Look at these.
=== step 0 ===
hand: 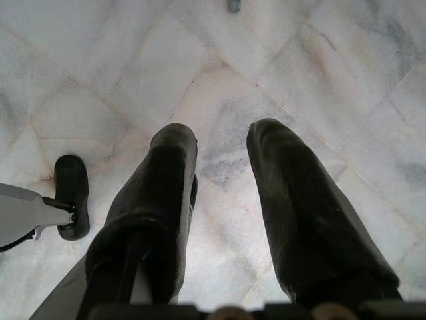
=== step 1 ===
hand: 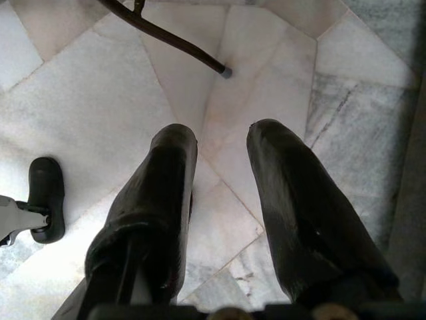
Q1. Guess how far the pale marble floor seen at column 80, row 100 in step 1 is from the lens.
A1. About 63.6 cm.

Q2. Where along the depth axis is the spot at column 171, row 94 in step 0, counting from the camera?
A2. About 64.9 cm.

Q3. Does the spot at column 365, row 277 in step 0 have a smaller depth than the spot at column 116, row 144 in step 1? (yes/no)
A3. Yes.

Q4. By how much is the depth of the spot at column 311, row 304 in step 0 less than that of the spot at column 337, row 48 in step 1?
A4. 61.6 cm.

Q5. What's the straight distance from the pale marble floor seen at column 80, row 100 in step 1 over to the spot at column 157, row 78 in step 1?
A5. About 18.6 cm.

